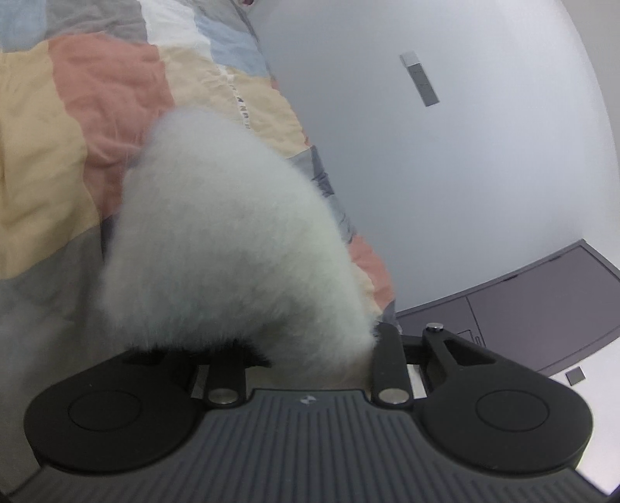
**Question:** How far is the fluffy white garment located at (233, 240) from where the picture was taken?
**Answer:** 70 mm.

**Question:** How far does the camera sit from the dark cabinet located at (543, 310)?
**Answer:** 1281 mm.

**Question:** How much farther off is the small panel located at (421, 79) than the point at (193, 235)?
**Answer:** 1353 mm.

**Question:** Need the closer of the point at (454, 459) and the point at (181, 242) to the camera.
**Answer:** The point at (454, 459).

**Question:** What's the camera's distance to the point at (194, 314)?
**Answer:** 71 mm.

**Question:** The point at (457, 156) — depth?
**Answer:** 1547 mm.

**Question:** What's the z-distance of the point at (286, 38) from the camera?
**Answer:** 1490 mm.

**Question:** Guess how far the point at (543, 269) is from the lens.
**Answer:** 1532 mm.

